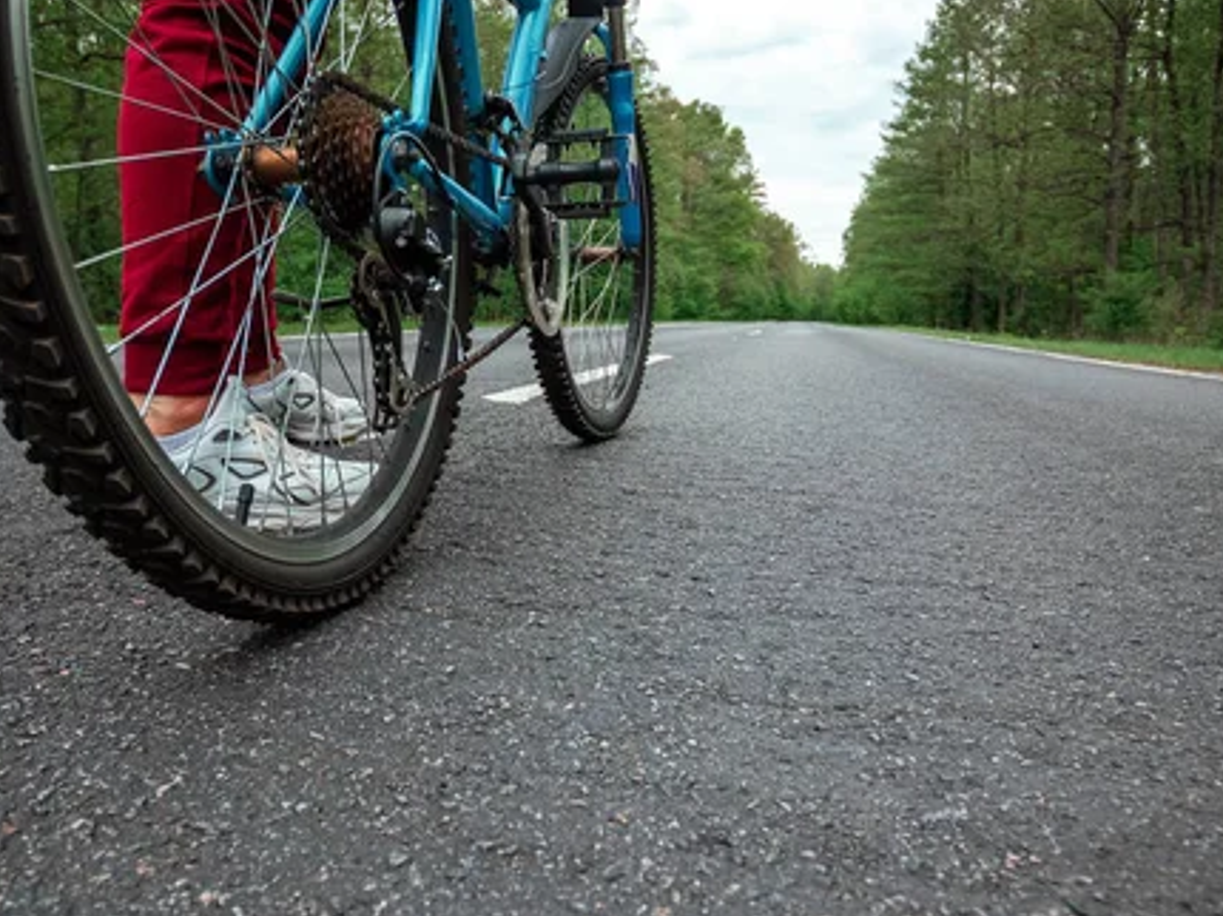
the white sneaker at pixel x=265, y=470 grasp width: 0.11 meters
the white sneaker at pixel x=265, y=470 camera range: 1.21 meters
